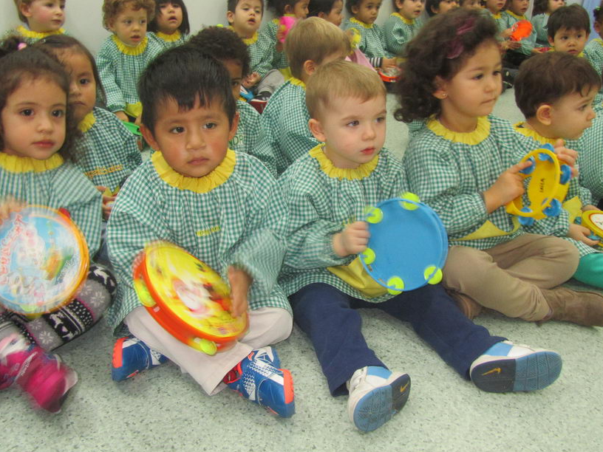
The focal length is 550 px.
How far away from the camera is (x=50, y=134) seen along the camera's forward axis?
1.32m

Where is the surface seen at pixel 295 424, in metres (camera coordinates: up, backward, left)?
(-0.43, -1.18, 0.01)

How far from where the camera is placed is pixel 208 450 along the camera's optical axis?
110 centimetres

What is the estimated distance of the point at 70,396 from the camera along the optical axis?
1231 mm

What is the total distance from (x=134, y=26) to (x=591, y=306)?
2.56 meters

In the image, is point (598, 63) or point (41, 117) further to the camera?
point (598, 63)

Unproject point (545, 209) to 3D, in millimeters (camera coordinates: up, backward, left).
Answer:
(45, -1492, -661)

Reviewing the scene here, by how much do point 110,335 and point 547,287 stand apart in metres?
1.25

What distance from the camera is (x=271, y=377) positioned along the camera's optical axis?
1171 mm

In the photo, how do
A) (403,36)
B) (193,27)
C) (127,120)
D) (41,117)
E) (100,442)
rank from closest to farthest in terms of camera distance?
(100,442) → (41,117) → (127,120) → (193,27) → (403,36)

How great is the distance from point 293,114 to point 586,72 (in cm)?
100

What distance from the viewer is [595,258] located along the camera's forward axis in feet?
5.67

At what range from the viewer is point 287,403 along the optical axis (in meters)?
1.14

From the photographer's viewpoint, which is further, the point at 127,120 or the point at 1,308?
the point at 127,120

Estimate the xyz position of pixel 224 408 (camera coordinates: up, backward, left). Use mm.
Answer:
(-405, -1218, 172)

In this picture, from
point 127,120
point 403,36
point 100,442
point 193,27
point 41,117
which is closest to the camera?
point 100,442

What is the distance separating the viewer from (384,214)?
1324 mm

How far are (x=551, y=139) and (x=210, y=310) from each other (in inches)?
51.8

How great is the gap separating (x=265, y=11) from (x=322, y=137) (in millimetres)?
2984

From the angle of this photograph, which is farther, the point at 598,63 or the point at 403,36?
the point at 403,36

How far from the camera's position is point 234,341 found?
1.15 m

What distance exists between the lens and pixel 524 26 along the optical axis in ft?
12.8

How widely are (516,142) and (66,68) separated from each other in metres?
1.34
